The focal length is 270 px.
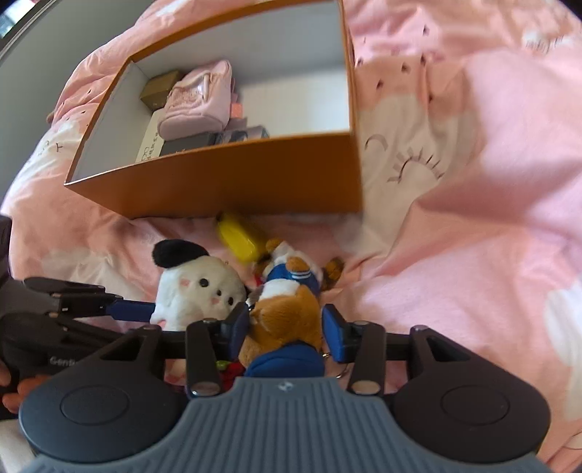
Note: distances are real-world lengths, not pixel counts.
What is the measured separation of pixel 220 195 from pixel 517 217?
249mm

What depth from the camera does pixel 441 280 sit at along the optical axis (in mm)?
160

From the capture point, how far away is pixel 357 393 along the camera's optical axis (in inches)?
2.13

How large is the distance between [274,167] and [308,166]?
0.022 metres

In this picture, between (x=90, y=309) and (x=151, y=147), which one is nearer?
(x=90, y=309)

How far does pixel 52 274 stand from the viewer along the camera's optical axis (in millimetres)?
234

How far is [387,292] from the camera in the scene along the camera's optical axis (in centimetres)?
18.3

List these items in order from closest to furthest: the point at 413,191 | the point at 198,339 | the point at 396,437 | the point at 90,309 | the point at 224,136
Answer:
the point at 396,437
the point at 198,339
the point at 90,309
the point at 413,191
the point at 224,136

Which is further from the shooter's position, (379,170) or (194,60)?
(194,60)

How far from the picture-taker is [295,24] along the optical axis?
23.8cm

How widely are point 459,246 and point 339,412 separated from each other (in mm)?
184

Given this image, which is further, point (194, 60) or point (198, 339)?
point (194, 60)

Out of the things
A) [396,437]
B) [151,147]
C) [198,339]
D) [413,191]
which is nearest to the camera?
[396,437]

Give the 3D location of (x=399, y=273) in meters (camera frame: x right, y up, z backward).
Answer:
(0.091, -0.022, -0.206)

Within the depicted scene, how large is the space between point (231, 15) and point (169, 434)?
0.355 metres

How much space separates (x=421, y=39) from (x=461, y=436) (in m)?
0.405

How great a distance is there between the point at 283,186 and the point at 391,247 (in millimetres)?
113

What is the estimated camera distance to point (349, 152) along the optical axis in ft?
0.497

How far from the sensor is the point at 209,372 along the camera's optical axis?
0.063m

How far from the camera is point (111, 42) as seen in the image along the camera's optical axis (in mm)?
392

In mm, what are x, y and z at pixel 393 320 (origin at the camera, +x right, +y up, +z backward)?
(71, -49, -165)

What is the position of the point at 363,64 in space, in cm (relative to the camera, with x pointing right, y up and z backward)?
(9.6, 22.4, -27.5)

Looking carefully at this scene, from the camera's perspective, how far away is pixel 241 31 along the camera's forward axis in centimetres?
25.0
